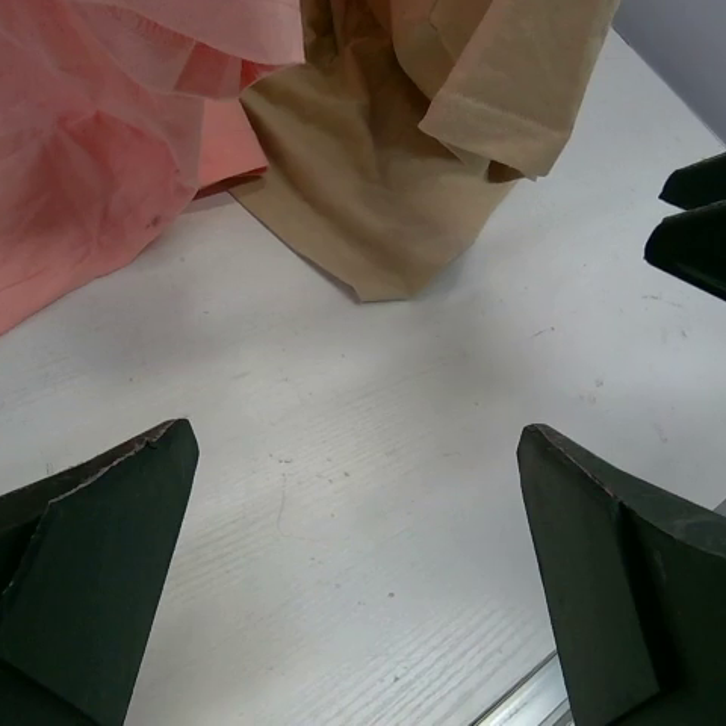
Question: Approach-axis distance from fingertips to the fabric at [395, 180], please. A rough figure will do. Answer in a sentence.
Answer: Counting only the direction the gripper points, the fabric at [395, 180] is ahead of the jaw tips by 29 centimeters.

Question: For the next grasp on the fabric at [395, 180], shift left or shift right? Answer in a sentence.
Answer: In this image, the fabric at [395, 180] sits on the gripper's right.

